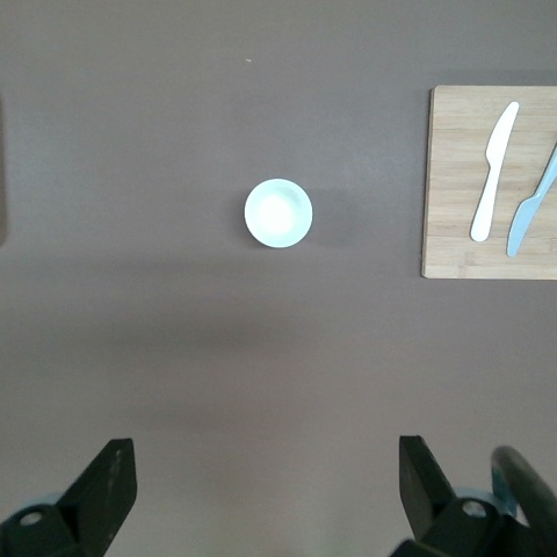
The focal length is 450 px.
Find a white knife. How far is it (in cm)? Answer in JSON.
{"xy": [500, 134], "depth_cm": 55.0}
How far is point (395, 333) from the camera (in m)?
0.609
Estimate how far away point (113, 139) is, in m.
0.572
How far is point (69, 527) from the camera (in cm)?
10.8
